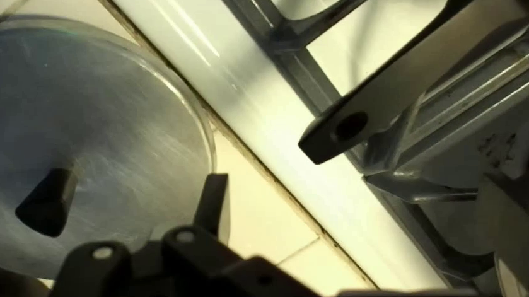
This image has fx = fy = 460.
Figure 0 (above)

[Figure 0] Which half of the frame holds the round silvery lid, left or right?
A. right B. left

B

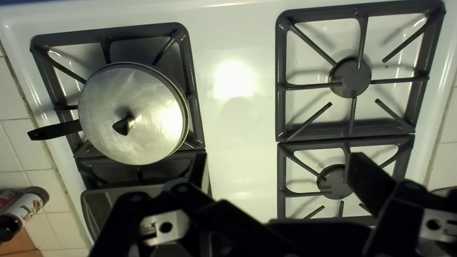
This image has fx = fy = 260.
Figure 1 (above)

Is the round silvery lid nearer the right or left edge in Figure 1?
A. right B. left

B

